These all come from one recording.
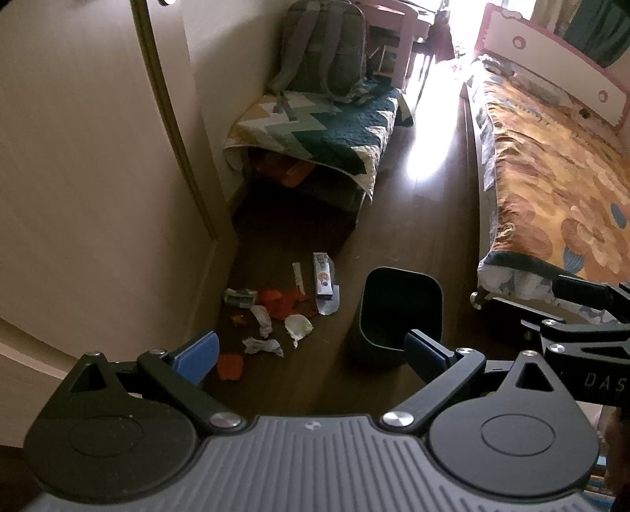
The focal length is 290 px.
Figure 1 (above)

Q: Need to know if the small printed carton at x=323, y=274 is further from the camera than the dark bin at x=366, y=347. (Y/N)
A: Y
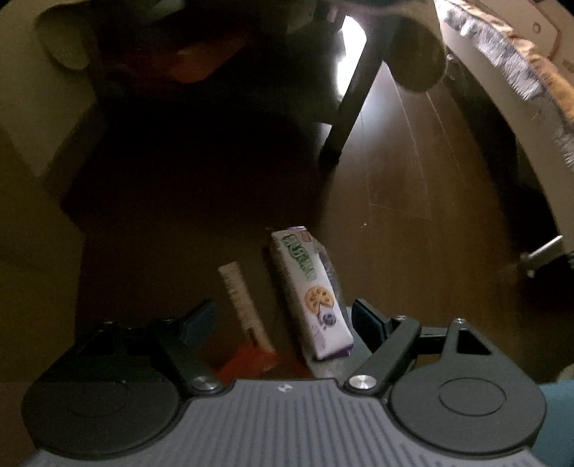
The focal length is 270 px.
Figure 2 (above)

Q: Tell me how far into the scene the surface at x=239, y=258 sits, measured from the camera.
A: 386 mm
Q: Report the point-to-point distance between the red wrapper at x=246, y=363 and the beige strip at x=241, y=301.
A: 84 mm
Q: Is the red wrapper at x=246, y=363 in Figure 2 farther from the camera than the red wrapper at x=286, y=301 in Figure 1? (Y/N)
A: N
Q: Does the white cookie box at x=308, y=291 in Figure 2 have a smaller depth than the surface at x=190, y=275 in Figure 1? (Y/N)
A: Y
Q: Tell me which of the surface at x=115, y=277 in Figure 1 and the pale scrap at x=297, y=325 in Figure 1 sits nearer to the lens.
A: the surface at x=115, y=277 in Figure 1
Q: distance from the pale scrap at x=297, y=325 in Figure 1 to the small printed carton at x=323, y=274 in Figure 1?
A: 211 mm
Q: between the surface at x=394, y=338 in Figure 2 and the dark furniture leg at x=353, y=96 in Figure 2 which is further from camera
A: the dark furniture leg at x=353, y=96 in Figure 2
